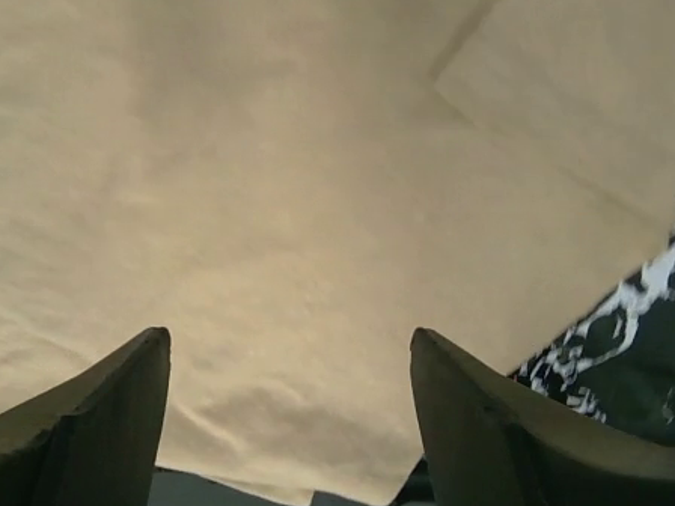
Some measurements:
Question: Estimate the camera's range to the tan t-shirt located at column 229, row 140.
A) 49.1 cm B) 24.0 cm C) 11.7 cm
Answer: B

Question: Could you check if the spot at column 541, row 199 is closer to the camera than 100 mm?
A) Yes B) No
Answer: B

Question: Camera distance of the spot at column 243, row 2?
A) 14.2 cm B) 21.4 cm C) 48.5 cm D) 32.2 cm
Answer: B

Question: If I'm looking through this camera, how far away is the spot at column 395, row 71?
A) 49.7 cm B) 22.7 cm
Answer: B

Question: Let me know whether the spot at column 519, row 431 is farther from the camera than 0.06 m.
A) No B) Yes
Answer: B

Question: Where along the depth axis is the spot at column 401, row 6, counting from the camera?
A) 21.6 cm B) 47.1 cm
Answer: A

